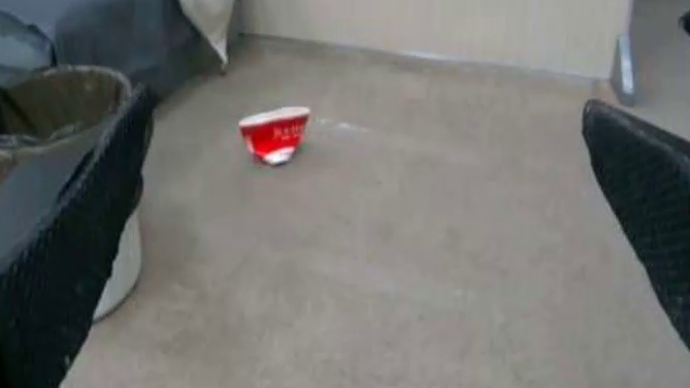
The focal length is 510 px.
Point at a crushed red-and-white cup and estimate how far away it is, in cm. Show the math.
Pixel: (274, 132)
Endpoints: (246, 144), (304, 130)
Size in pixels = √((304 - 246)² + (144 - 130)²) = 60 px
Actual size ≈ 13.1 cm
Depth = focal length × actual size / size in pixels = 510 × 13.1 / 60 = 111.3 cm
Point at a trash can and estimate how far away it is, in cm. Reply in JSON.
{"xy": [51, 109], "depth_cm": 87.2}
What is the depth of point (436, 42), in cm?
157.8
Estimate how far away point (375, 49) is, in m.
1.65
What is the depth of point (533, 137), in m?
1.20
